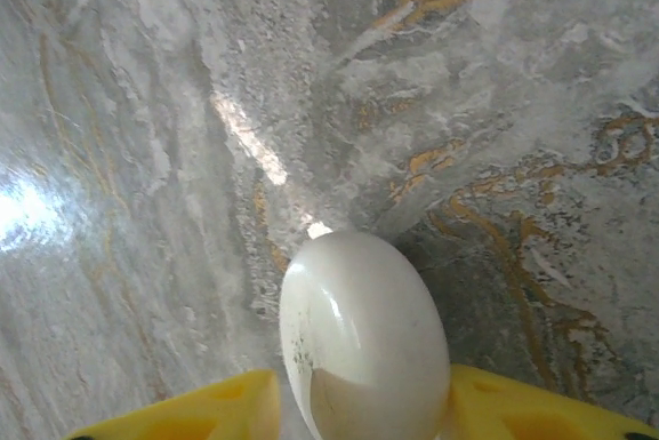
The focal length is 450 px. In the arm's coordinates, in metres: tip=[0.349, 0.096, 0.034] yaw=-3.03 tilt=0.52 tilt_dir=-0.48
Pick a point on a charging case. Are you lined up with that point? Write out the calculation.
Charging case: at (363, 361)
Where the gripper would land: (358, 387)
Offset right in the picture ~ 0.008 m
Offset up in the picture ~ 0.013 m
Picture right, in the arm's axes = (cos(yaw), sin(yaw)) = (cos(-3.03), sin(-3.03)) = (-0.994, -0.111)
Picture up, in the arm's axes = (-sin(yaw), cos(yaw)) = (0.111, -0.994)
Move = offset right * picture right + offset up * picture up = 0.008 * (-0.994, -0.111) + 0.013 * (0.111, -0.994) = (-0.007, -0.014) m
New position = tip + move = (0.349, 0.096) + (-0.007, -0.014) = (0.342, 0.082) m
Length of the move = sqrt((-0.007)**2 + (-0.014)**2) = 0.016 m
Lined up (within 0.02 m)? 0.016 < 0.02, so yes
